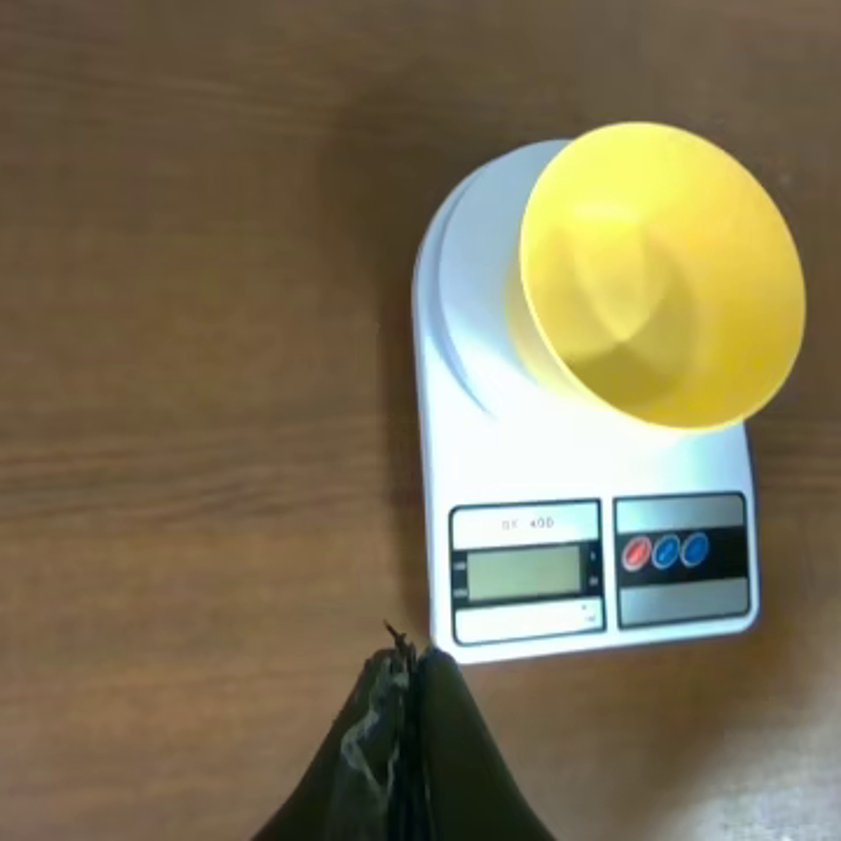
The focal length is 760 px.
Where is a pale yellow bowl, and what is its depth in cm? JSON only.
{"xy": [655, 295], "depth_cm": 32.5}
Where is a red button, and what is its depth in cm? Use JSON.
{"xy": [641, 547], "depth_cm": 32.4}
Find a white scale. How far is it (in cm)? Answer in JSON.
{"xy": [589, 505], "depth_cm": 31.9}
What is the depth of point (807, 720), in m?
0.354
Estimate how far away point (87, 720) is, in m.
0.272
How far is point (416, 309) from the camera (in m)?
0.319
